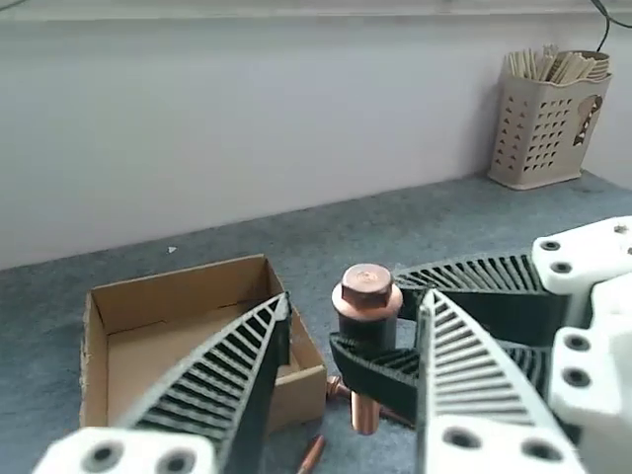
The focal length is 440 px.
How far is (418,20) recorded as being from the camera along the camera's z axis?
61.3cm

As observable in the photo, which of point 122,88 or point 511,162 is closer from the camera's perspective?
point 122,88

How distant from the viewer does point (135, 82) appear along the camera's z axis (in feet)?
1.660

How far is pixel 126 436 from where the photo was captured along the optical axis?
7.5 cm

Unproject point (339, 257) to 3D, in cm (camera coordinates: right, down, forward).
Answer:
(3.0, 2.5, 57.6)

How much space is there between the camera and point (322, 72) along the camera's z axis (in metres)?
0.592

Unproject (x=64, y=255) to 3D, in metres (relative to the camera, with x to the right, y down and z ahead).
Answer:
(-0.322, 0.023, 0.573)

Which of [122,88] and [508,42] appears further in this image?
[508,42]

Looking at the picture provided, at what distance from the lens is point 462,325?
10.5 cm

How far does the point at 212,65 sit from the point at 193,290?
269 mm

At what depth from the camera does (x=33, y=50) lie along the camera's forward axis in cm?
45.1

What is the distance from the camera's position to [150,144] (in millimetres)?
548

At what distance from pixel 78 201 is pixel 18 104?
0.126 meters

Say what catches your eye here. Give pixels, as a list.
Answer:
- held bolt (366, 286)
- held sleeve (368, 333)

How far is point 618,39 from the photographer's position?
32.94 inches

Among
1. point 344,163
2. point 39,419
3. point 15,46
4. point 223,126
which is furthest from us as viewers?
point 344,163

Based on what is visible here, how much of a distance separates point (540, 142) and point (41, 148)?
734mm
